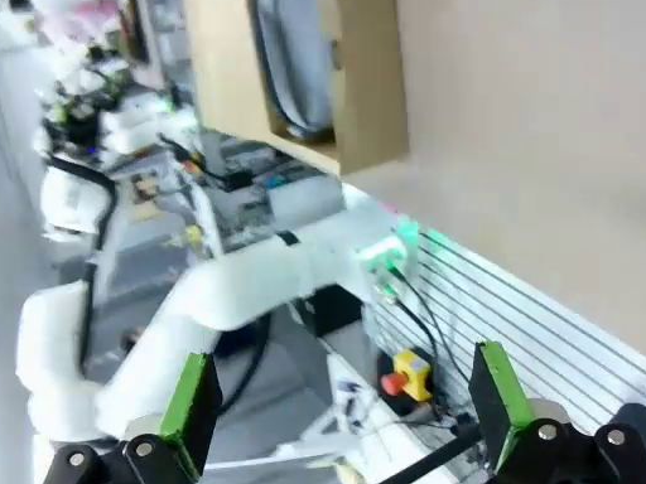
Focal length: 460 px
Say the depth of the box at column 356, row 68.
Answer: Somewhere near 0.41m.
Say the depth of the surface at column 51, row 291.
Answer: Somewhere near 0.74m.
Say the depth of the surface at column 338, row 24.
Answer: Somewhere near 0.38m.
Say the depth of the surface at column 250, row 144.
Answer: Somewhere near 2.23m.
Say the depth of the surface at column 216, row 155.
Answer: Somewhere near 2.12m.
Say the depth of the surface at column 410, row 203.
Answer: Somewhere near 0.52m.
